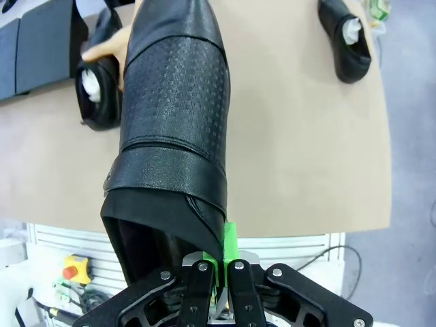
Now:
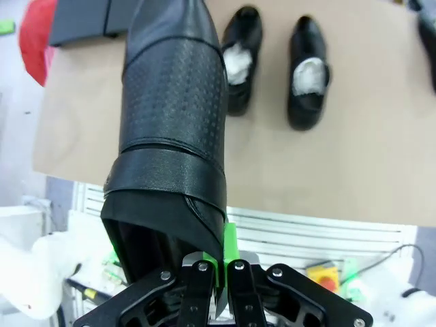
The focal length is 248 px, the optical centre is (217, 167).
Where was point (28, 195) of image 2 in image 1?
[9, 228]
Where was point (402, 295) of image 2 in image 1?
hidden
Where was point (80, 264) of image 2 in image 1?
[31, 288]
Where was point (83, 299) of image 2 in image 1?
[50, 317]
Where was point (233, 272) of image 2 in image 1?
on the gripper
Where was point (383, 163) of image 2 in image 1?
[269, 175]
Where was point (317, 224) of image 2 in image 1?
hidden
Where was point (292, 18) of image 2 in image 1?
hidden
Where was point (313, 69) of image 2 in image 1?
hidden
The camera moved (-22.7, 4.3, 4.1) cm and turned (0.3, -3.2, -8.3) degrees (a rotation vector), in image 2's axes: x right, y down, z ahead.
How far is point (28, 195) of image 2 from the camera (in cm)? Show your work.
Match in image 1: (9, 228)
Lens distortion: too large to triangulate
Depth by eye ≈ 164.7 cm
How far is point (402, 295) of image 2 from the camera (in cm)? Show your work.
Match in image 1: hidden, so can't triangulate
Depth by eye ≈ 35.9 cm
